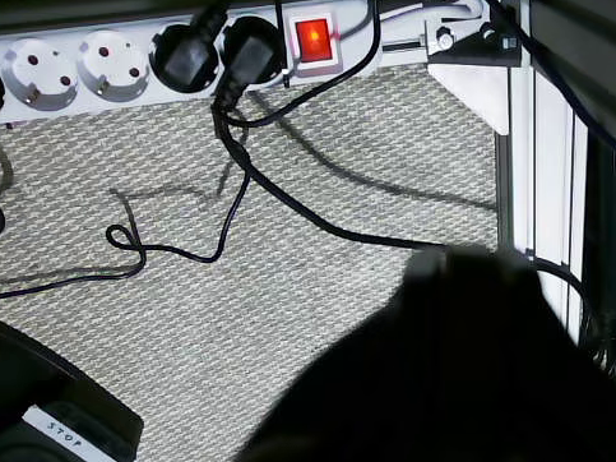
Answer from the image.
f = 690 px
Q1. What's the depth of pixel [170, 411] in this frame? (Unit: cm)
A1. 70.2cm

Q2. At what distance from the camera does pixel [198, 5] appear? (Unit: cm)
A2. 48.8cm

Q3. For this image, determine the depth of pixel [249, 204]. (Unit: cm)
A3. 59.2cm

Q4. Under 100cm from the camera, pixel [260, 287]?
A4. yep

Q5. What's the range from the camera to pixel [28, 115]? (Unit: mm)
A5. 535mm

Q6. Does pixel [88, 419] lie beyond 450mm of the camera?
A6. yep

